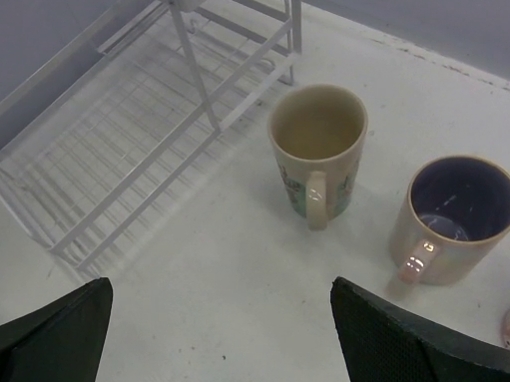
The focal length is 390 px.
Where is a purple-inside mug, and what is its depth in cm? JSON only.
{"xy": [459, 215], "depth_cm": 39.0}
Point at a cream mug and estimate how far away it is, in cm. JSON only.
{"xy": [317, 145], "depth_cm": 42.1}
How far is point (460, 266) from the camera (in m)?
0.35
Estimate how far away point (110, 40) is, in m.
0.62
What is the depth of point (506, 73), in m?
0.50
